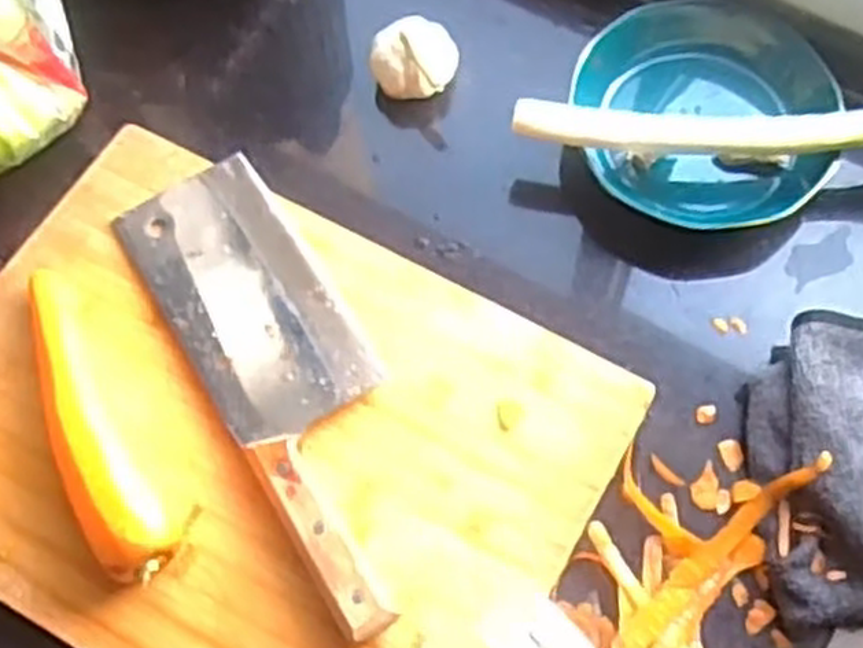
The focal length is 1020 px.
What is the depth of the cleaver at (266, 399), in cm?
58.2
